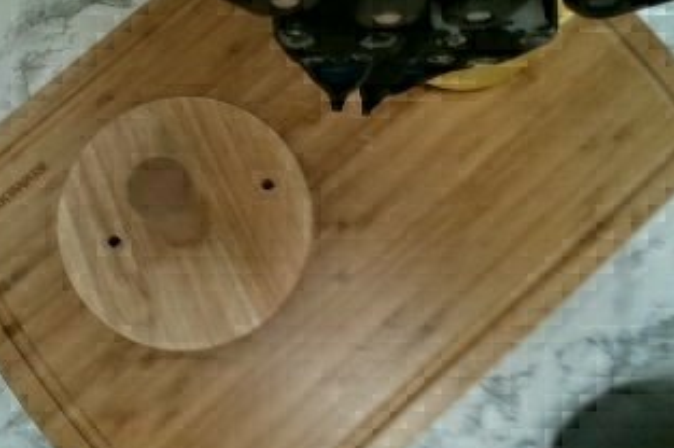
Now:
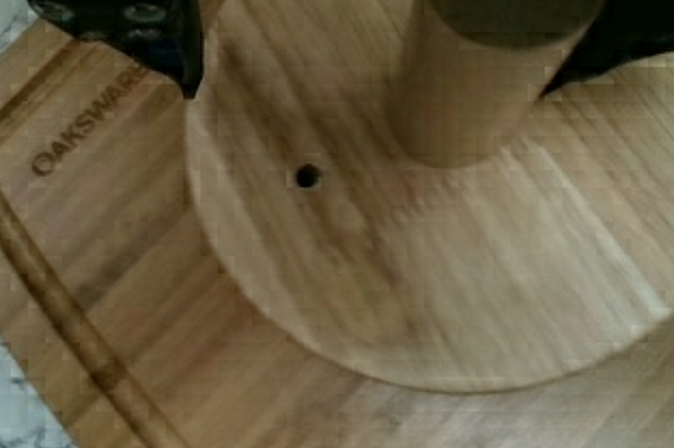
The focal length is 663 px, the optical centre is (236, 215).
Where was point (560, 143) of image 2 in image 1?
[229, 241]
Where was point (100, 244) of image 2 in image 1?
[13, 260]
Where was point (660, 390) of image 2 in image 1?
[270, 358]
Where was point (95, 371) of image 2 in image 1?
[5, 325]
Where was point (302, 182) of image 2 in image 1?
[111, 243]
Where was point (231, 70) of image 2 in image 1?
[83, 182]
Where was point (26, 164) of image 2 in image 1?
out of view
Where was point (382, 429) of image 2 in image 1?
[141, 366]
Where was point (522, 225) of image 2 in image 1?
[206, 276]
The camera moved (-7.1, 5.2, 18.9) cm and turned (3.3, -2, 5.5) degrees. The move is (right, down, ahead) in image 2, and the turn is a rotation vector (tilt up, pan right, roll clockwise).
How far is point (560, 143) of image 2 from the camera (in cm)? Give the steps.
Match in image 1: (229, 241)
Lens distortion: small
Corrected for the turn = (229, 241) rotated by (-3.3, 2, -5.5) degrees = (257, 279)
Disparity in x = 257 - 560 = -303 px
Pixels from centre = 257 - 236 = 21 px
Depth = (focal length × move right - pixels from centre × move ahead) / disparity = (663 × (-7.1) - 21 × 18.9) / (-303) = (-4707.3 - 396.9) / (-303) = -5104.2 / (-303) = 16.8 cm
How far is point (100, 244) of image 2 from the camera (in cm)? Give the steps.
Match in image 1: (13, 260)
Lens distortion: small
Corrected for the turn = (13, 260) rotated by (-3.3, 2, -5.5) degrees = (44, 318)
Disparity in y = 318 - 244 = 74 px
Pixels from centre = 318 - 215 = 103 px
Depth = (focal length × move down - pixels from centre × move ahead) / disparity = (663 × 5.2 - 103 × 18.9) / 74 = (3447.6 - 1946.7) / 74 = 1500.9 / 74 = 20.3 cm
